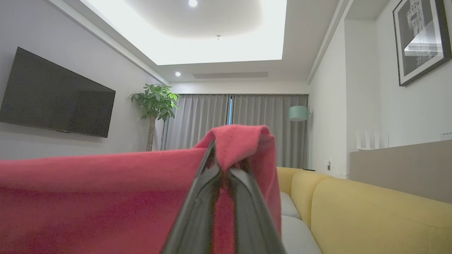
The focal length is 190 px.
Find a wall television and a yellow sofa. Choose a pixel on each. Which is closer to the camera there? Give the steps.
Wall television: pixel (55, 95), depth ≈ 202.6 cm
Yellow sofa: pixel (363, 207), depth ≈ 67.2 cm
Comparison: 67.2 < 202.6
Closer to the camera: yellow sofa
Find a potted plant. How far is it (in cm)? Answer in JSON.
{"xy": [154, 102], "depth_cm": 332.2}
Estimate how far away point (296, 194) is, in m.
1.964
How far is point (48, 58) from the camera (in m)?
2.008
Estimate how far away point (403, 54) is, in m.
1.258
